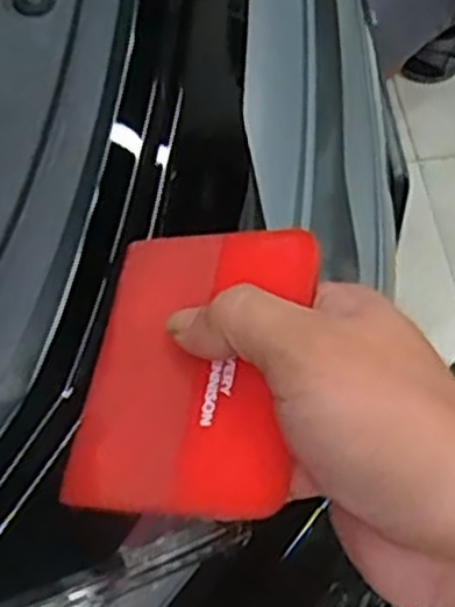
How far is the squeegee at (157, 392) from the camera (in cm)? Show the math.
Edges: (196, 235), (196, 518)
Real span ≈ 9.5 cm
Span in pixels = 518 − 235 = 283 px
Focal length ≈ 850 px
Depth = focal length × real span ÷ span in pixels = 850 × 9.5 ÷ 283 = 28.5 cm
